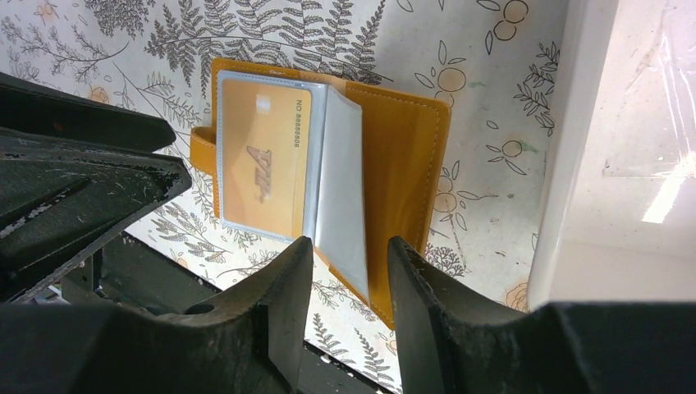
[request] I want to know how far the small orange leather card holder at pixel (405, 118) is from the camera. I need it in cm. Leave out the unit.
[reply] 14
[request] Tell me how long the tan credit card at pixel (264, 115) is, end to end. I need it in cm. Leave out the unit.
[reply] 8
